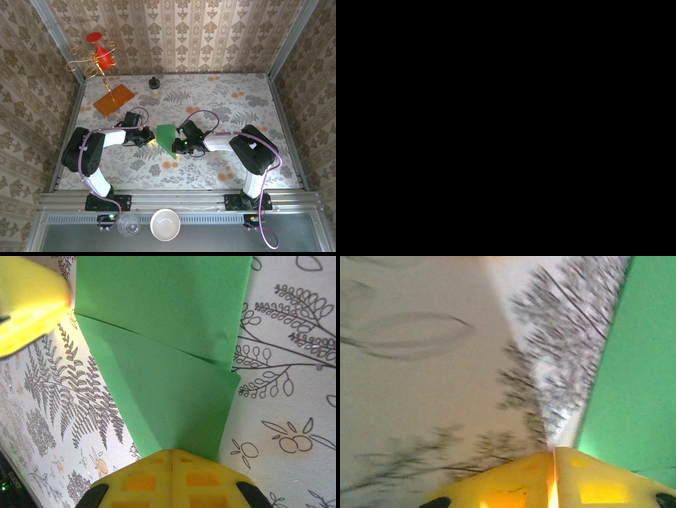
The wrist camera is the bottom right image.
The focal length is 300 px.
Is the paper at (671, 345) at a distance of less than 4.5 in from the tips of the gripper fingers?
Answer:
Yep.
